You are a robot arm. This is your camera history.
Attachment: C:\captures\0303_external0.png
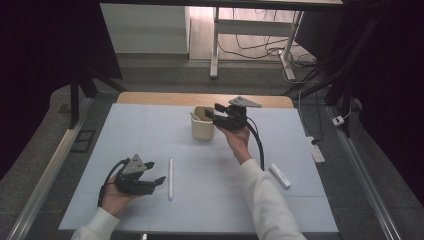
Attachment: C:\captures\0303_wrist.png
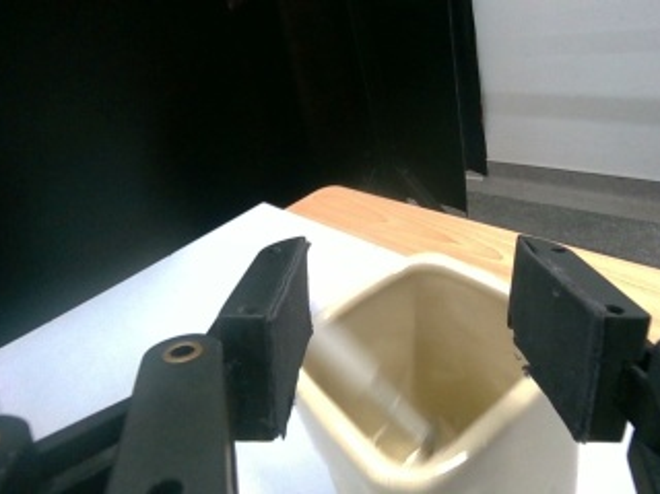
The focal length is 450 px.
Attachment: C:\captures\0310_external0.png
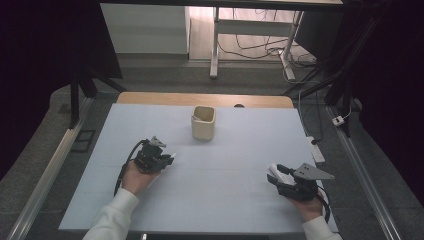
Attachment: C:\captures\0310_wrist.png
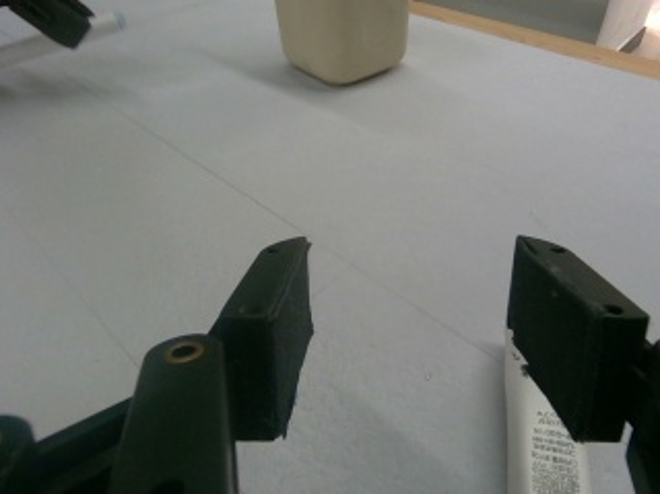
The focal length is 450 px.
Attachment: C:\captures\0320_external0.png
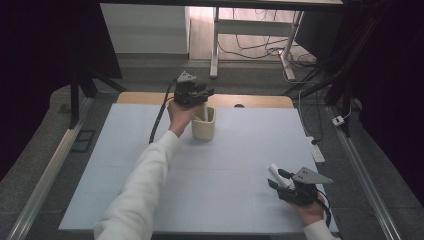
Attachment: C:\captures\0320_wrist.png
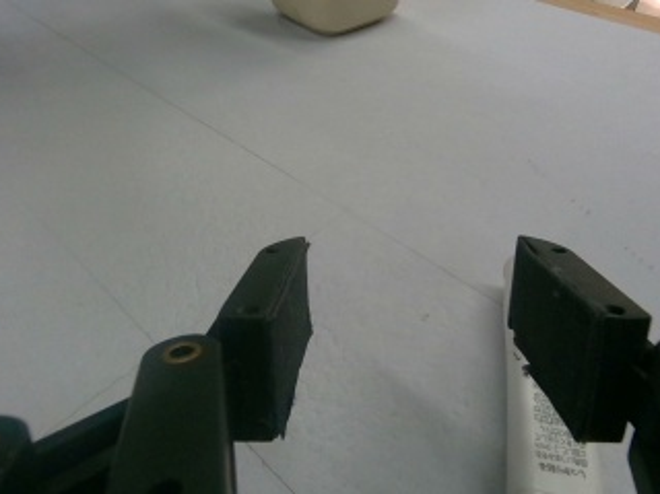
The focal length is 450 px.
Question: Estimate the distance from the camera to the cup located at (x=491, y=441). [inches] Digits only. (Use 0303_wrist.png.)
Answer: 4.4

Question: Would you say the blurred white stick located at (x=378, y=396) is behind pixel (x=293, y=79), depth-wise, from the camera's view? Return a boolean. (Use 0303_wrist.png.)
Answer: False

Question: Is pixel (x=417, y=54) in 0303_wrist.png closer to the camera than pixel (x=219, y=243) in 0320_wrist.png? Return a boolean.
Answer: False

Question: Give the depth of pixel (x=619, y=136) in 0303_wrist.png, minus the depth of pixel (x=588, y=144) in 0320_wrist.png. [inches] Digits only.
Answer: 44.4

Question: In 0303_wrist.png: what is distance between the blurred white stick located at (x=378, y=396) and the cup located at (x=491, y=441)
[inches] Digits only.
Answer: 4.0

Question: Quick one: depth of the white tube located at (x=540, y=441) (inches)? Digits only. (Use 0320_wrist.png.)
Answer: 4.2

